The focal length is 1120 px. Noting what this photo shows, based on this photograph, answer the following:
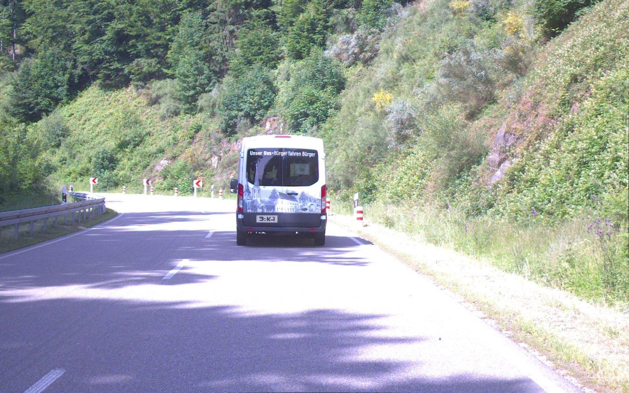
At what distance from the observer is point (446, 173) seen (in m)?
38.6

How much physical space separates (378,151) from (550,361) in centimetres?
4806

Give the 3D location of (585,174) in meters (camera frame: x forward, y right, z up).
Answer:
(23.05, 5.62, 0.37)

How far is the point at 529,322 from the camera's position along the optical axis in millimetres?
11842

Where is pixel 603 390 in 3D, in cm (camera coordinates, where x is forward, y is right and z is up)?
(818, 212, -144)

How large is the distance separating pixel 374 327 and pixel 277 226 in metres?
12.4

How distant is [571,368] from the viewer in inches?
360

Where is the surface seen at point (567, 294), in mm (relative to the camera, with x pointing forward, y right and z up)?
(15293, 3482, -1383)

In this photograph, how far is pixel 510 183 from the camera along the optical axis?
2999 cm

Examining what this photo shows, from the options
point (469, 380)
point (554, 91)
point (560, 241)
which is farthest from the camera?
point (554, 91)

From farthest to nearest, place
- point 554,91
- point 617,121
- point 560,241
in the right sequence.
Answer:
point 554,91 → point 617,121 → point 560,241

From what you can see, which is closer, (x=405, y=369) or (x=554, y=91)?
(x=405, y=369)

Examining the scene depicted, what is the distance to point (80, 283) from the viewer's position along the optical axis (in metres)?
16.0

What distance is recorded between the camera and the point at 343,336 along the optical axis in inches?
427

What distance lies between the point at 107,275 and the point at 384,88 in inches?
2300

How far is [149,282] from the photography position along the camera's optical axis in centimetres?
1618

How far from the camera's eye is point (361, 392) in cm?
797

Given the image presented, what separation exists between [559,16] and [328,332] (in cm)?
3219

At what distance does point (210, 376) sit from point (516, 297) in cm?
619

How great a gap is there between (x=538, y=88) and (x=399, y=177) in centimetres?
1822

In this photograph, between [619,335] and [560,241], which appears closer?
[619,335]

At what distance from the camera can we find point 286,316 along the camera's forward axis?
12.3 metres

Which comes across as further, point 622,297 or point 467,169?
point 467,169
